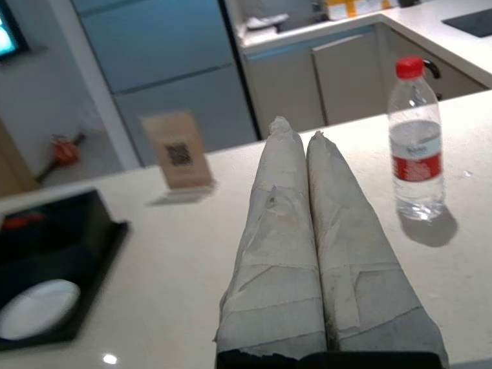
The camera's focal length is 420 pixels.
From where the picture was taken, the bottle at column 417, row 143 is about 0.510 metres away.
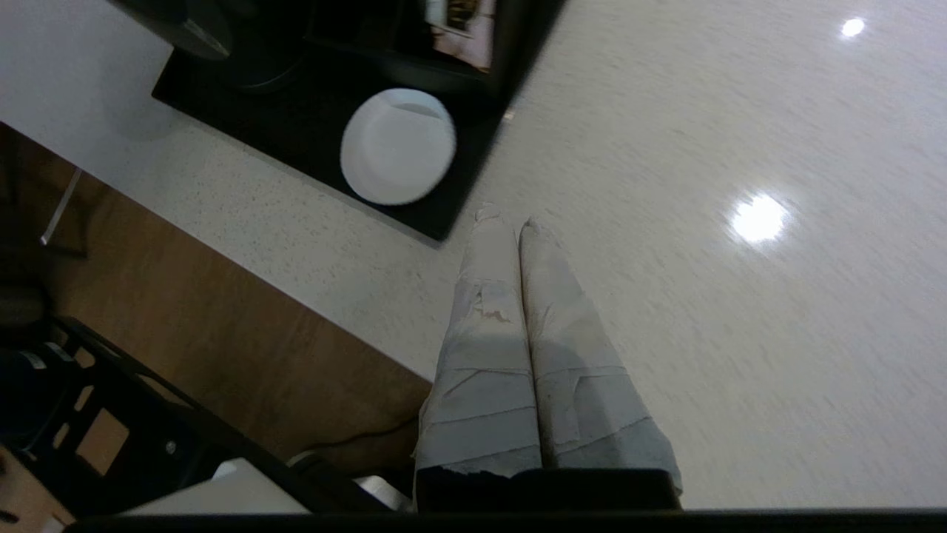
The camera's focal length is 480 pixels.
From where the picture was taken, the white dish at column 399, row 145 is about 0.413 metres away.
